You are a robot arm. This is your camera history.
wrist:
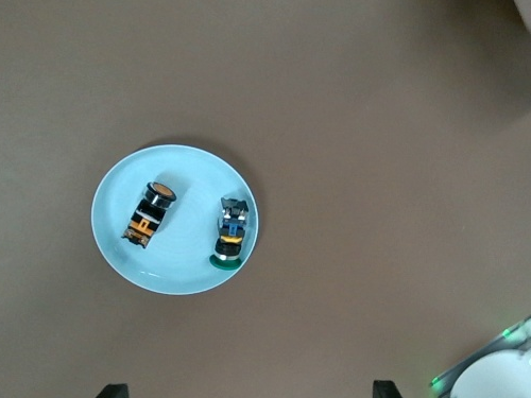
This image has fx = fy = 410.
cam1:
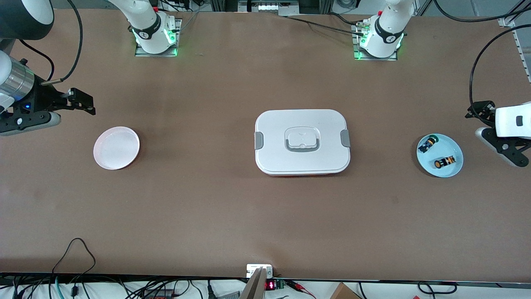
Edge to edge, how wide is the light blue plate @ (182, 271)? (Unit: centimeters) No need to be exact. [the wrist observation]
18 cm
